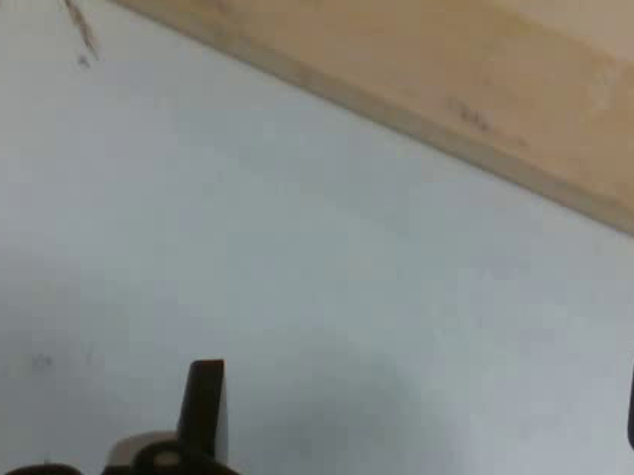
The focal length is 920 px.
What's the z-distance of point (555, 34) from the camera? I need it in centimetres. 30.2 cm.
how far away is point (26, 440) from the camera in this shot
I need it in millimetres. Close to 264 mm.
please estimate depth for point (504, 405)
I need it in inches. Roughly 11.0 in.
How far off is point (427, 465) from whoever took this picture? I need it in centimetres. Roughly 27.2 cm from the viewpoint.
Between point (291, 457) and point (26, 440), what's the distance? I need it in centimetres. 7.8 cm
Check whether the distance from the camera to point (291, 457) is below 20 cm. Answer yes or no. no
